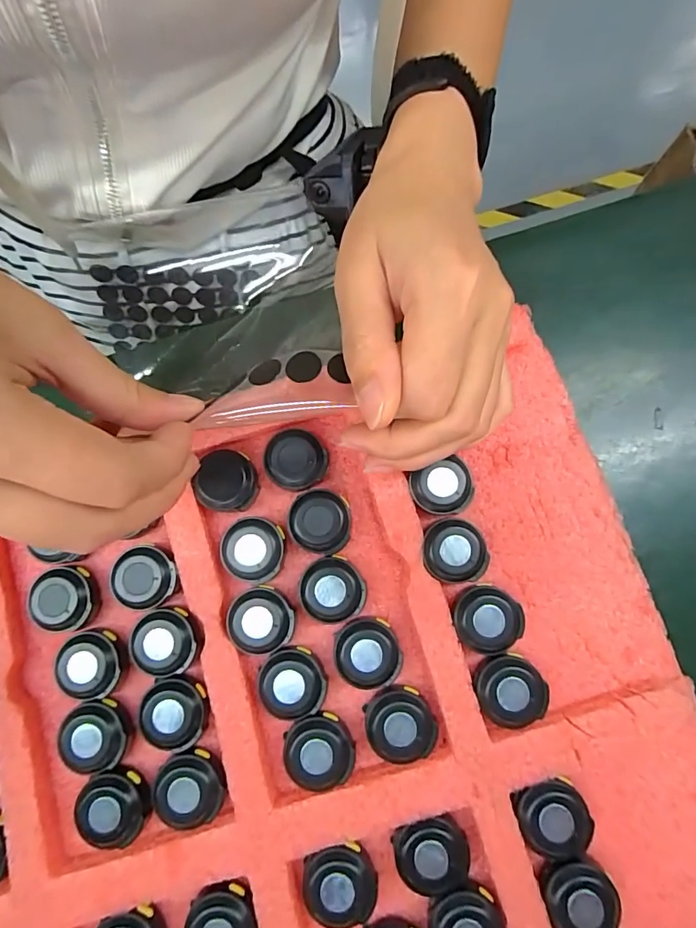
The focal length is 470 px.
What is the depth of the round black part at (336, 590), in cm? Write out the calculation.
Edge pixels: (332, 556), (332, 623)
True size ≈ 3.1 cm
Apparent size = 623 - 556 = 67 px
Distance = focal length * true size / apparent size = 470 * 3.1 / 67 = 21.7 cm
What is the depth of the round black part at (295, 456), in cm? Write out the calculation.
Edge pixels: (263, 460), (328, 460)
True size ≈ 3.1 cm
Apparent size = 328 - 263 = 65 px
Distance = focal length * true size / apparent size = 470 * 3.1 / 65 = 22.4 cm
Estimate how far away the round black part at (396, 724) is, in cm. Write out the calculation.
Edge pixels: (400, 685), (400, 764)
True size ≈ 3.5 cm
Apparent size = 764 - 685 = 79 px
Distance = focal length * true size / apparent size = 470 * 3.5 / 79 = 20.8 cm
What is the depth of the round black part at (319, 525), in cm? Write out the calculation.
Edge pixels: (319, 489), (319, 553)
True size ≈ 3.0 cm
Apparent size = 553 - 489 = 64 px
Distance = focal length * true size / apparent size = 470 * 3.0 / 64 = 22.0 cm
